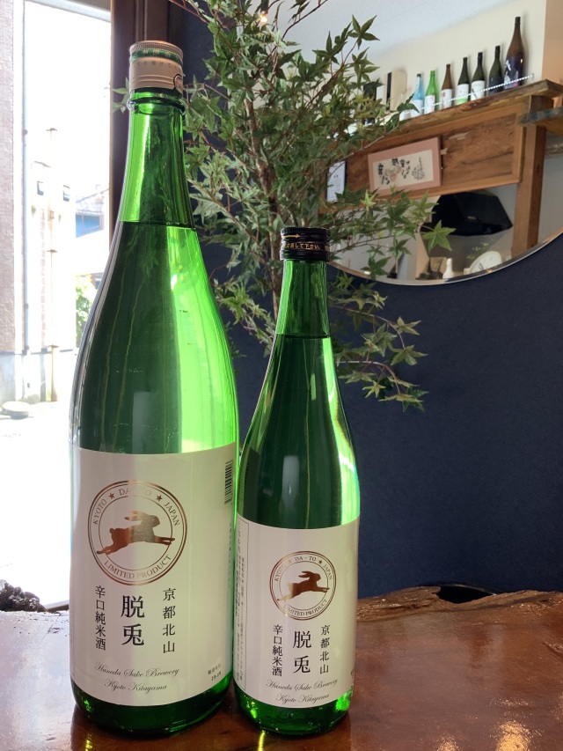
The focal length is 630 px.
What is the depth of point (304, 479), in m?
0.354
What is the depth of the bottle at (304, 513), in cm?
39.2
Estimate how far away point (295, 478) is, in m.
0.354
